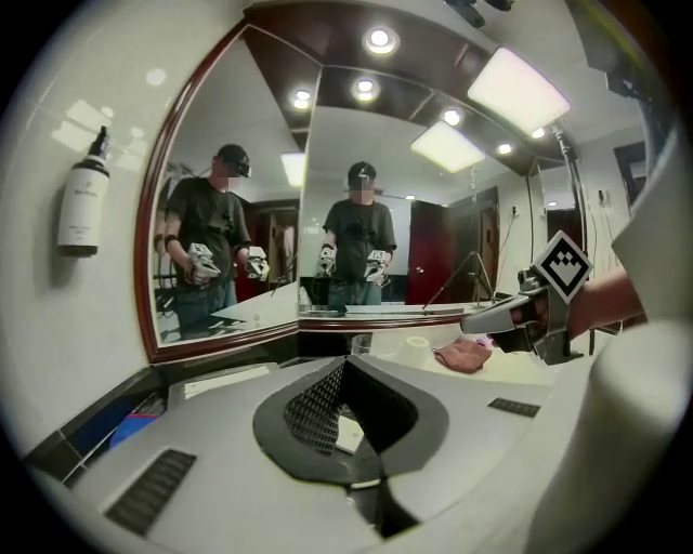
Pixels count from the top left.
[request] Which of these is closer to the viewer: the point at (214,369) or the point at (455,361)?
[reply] Of the point at (214,369) and the point at (455,361), the lower depth value goes to the point at (214,369).
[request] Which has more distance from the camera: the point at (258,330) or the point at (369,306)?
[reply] Of the point at (369,306) and the point at (258,330), the camera is farther from the point at (369,306).
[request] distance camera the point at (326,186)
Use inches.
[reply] Looking through the camera, the point at (326,186) is about 71.9 in away.
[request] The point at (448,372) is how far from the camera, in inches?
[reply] In camera coordinates, the point at (448,372) has a depth of 15.8 in.
